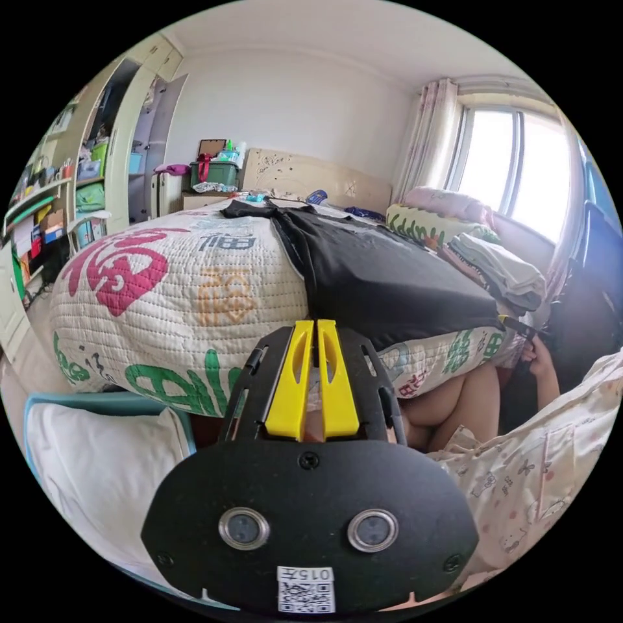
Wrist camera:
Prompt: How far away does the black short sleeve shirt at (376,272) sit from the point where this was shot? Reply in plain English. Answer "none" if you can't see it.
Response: Depth: 275 mm.

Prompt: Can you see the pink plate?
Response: No.

